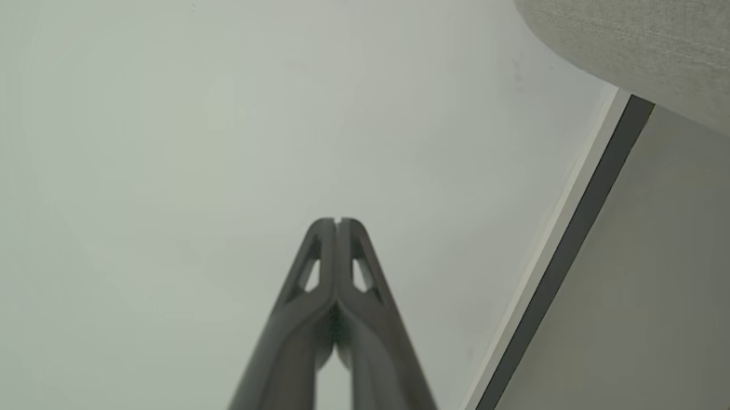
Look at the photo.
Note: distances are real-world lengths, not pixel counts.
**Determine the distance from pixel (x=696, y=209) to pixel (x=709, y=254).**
0.058 m

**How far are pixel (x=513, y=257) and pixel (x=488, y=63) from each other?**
0.299 m

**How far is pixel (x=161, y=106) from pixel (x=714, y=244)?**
0.691 m

